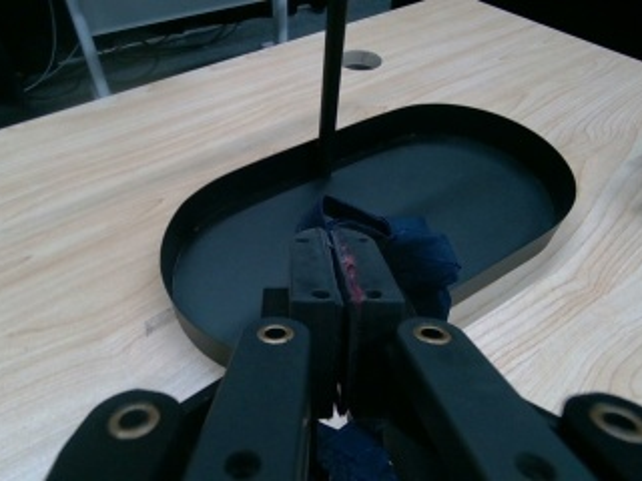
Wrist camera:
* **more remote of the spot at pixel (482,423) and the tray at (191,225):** tray at (191,225)
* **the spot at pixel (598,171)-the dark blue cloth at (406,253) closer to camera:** dark blue cloth at (406,253)
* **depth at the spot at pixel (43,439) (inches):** 8.1
